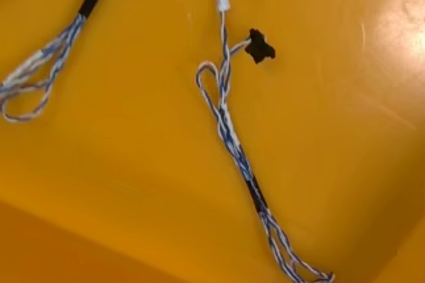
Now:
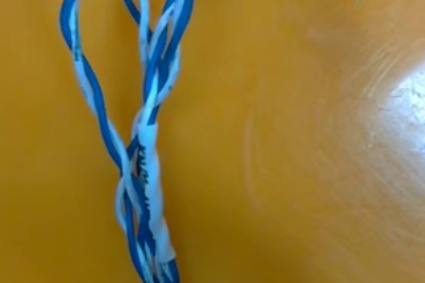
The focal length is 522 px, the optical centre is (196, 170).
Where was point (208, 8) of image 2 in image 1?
[233, 65]
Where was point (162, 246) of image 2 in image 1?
[235, 140]
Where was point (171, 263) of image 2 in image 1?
[239, 146]
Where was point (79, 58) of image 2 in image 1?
[202, 89]
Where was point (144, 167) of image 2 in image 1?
[224, 116]
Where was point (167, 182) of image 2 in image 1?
[231, 120]
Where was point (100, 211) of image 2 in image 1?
[211, 135]
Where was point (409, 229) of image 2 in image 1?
[315, 118]
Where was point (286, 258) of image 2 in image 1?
[275, 138]
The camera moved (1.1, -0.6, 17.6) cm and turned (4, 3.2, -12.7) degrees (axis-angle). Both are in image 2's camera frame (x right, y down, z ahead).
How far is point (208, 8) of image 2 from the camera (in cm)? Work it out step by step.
Same point in image 1: (233, 65)
Lens distortion: small
With the camera's turn undone = (233, 65) rotated by (-4, -3.2, 12.7) degrees = (222, 110)
Parallax in y = 110 - 8 = 102 px
Pixels from centre = 110 - 170 = -60 px
Depth = (focal length * move down - pixels from centre * move ahead) / parallax = (522 * (-0.6) - (-60) * 17.6) / 102 = (-313.2 - (-1056)) / 102 = 742.8 / 102 = 7.3 cm
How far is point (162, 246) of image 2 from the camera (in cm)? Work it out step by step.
Same point in image 1: (235, 140)
Lens distortion: small
With the camera's turn undone = (235, 140) rotated by (-4, -3.2, 12.7) degrees = (208, 182)
Parallax in y = 182 - 246 = -64 px
Pixels from centre = 182 - 170 = 12 px
Depth = (focal length * move down - pixels from centre * move ahead) / parallax = (522 * (-0.6) - 12 * 17.6) / (-64) = (-313.2 - 211.2) / (-64) = -524.4 / (-64) = 8.2 cm
